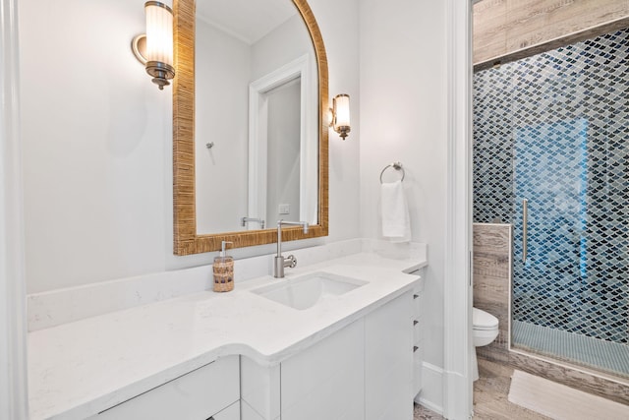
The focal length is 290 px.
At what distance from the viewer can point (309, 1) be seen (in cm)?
168

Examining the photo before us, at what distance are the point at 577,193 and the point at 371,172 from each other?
5.92 ft

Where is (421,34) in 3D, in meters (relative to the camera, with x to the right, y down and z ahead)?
(0.61, -1.01, 1.70)

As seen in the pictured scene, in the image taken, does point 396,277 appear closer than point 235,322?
No

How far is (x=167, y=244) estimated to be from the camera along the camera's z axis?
3.63ft

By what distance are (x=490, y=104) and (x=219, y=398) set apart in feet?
9.96

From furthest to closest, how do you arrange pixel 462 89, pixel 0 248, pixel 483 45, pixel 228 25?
pixel 483 45, pixel 462 89, pixel 228 25, pixel 0 248

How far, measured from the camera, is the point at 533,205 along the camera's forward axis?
256 centimetres

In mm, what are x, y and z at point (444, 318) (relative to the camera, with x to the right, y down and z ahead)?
(699, 580, 1579)

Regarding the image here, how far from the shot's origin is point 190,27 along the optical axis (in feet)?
3.74

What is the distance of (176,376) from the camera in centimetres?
66

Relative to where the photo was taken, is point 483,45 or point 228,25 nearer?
point 228,25

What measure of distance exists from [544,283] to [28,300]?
129 inches

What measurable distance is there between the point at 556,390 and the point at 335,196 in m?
1.76

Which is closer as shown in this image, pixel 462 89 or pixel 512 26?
pixel 462 89

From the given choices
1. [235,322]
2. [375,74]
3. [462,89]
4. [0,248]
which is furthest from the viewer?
[375,74]

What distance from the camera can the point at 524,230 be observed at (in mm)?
2430

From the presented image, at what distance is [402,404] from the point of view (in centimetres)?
129

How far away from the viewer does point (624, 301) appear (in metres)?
2.20

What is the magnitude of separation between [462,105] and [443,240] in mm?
712

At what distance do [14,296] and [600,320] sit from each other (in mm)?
3309

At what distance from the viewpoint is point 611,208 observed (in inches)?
87.8

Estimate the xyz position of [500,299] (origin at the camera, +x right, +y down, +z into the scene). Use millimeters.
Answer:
(1348, 647, 2131)
